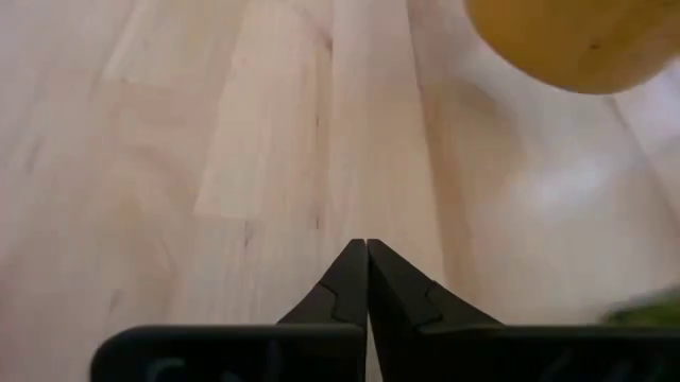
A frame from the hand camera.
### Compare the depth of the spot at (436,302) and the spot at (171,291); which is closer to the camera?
The spot at (436,302) is the nearer one.

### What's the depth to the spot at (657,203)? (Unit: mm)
176 mm or so.

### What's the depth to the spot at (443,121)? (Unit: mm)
Somewhere near 168 mm.

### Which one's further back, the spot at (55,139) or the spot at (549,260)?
The spot at (549,260) is the more distant one.

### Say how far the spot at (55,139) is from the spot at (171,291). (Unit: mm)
About 69 mm, straight-line.

